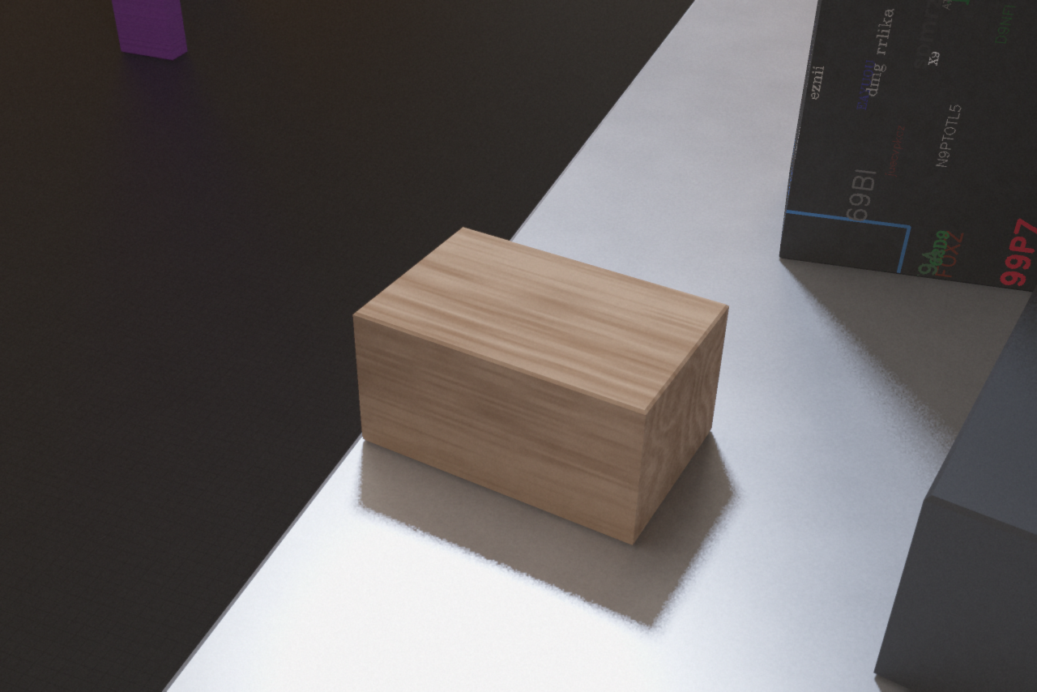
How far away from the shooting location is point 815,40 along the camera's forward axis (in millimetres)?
269

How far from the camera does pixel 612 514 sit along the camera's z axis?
213 millimetres

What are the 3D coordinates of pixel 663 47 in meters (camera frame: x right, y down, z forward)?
(0.054, -0.111, 0.430)

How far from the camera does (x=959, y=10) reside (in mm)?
258

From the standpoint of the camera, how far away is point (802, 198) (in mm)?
291

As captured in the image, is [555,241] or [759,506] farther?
[555,241]

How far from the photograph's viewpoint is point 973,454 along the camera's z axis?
17.6 centimetres

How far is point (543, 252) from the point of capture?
0.24m

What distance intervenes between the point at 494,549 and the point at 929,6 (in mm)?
156

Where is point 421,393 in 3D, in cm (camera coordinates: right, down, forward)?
(-1.9, 0.9, 22.2)

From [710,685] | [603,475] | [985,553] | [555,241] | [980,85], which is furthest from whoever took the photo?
[555,241]

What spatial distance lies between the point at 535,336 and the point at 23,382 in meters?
1.48

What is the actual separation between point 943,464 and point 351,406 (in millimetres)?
1358

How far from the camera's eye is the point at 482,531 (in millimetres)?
217

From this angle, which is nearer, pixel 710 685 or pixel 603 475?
pixel 710 685

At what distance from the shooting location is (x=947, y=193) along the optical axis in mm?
281

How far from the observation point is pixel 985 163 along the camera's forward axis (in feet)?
0.90

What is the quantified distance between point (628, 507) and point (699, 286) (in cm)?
9.6

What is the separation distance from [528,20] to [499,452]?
264.0cm

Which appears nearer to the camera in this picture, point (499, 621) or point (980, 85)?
point (499, 621)

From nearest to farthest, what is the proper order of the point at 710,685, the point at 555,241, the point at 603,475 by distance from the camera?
the point at 710,685 → the point at 603,475 → the point at 555,241

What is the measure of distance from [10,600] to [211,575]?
20.7 centimetres

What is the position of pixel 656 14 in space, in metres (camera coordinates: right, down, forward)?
(0.334, -0.800, 2.786)
